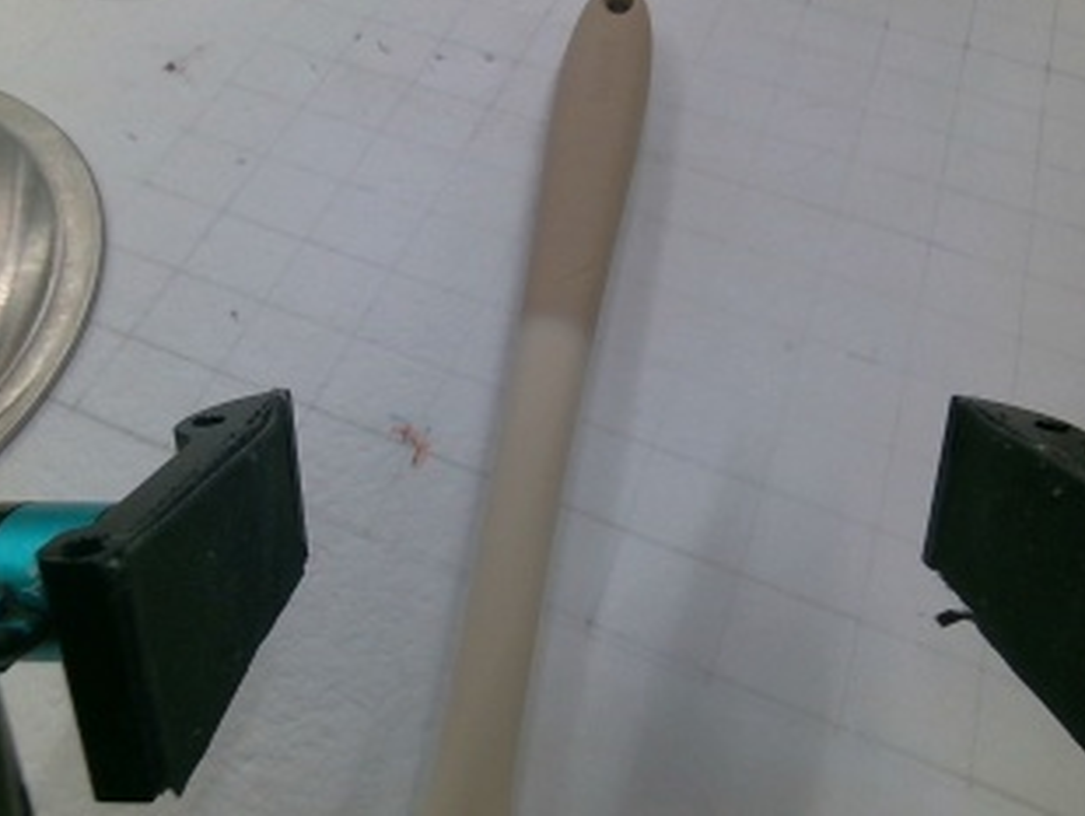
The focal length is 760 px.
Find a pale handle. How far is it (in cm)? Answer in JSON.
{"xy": [607, 54], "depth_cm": 19.7}
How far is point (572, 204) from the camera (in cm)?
18.1
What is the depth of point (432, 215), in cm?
18.9
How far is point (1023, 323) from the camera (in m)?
0.178
